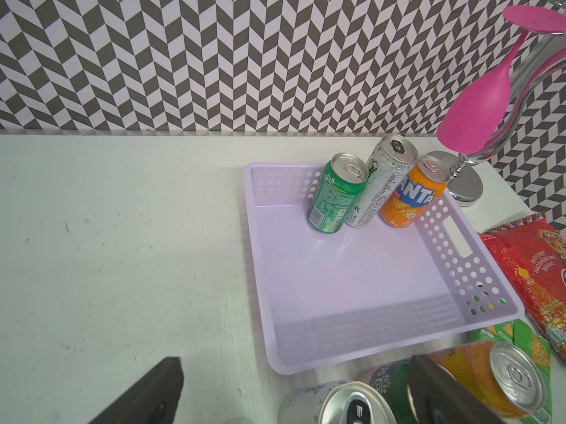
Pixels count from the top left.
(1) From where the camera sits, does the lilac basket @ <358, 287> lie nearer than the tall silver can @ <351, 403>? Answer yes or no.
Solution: no
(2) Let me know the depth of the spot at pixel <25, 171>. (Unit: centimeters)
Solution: Depth: 37.1 centimeters.
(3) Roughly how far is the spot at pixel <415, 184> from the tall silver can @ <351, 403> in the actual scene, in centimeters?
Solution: Somewhere around 31.4 centimeters.
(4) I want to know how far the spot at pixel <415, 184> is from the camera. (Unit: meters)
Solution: About 0.372 meters.
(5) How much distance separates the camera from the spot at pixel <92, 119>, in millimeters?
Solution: Around 439 millimeters.
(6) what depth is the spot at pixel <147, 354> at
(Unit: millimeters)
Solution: Close to 262 millimeters.
